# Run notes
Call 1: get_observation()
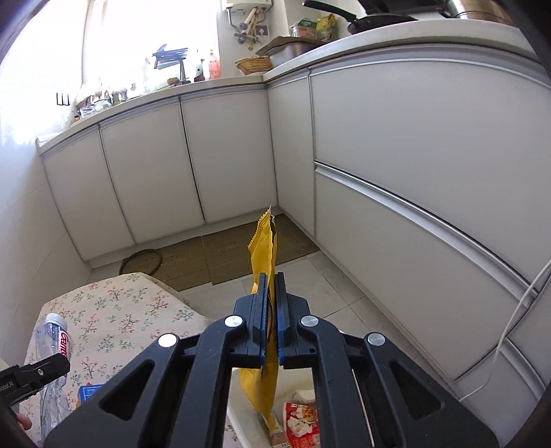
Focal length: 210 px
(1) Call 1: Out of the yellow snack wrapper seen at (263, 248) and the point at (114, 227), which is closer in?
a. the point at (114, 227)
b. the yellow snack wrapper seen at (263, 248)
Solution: b. the yellow snack wrapper seen at (263, 248)
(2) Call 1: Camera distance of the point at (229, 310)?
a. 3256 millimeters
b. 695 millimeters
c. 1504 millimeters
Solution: b. 695 millimeters
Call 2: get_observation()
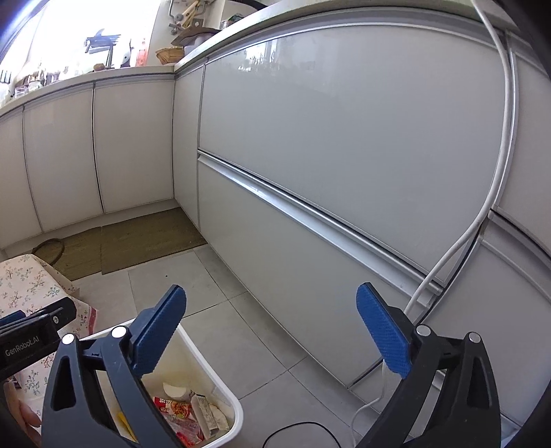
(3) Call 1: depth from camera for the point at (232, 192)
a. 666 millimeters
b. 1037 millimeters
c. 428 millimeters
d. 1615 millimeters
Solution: b. 1037 millimeters
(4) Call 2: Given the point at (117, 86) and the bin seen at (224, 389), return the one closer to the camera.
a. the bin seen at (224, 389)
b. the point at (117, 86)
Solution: a. the bin seen at (224, 389)
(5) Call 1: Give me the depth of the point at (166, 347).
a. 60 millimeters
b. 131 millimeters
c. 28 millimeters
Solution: a. 60 millimeters
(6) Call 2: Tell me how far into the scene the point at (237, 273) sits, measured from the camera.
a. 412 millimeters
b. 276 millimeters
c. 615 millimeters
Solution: c. 615 millimeters
